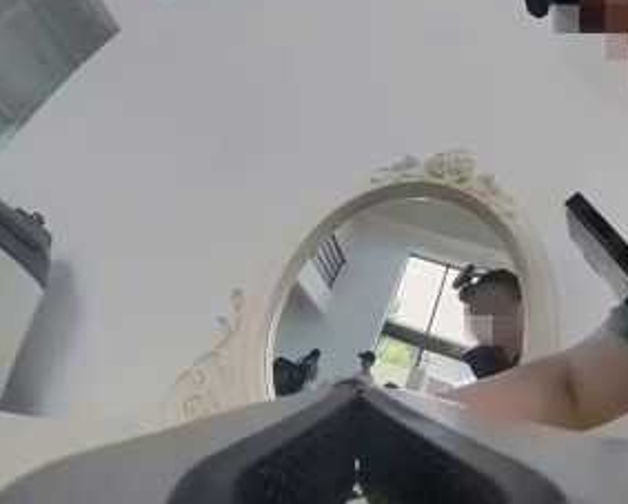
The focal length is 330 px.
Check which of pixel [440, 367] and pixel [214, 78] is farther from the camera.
pixel [214, 78]
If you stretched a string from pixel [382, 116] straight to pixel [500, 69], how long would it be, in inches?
15.7
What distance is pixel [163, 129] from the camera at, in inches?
42.1
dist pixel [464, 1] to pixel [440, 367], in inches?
52.5
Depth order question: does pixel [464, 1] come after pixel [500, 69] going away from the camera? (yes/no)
Yes.
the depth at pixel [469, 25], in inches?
36.9
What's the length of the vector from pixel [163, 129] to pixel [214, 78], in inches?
10.9
